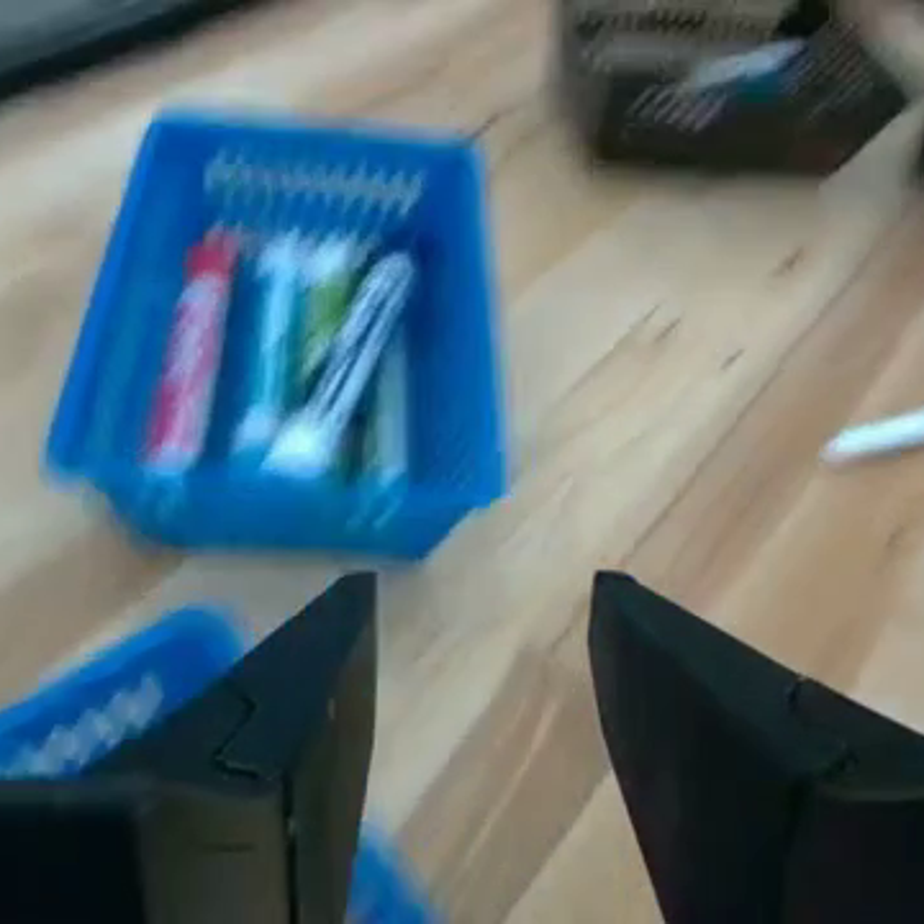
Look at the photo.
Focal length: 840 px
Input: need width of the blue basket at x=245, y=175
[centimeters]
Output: about 11.1 cm
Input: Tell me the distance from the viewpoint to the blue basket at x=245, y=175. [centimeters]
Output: about 29.7 cm
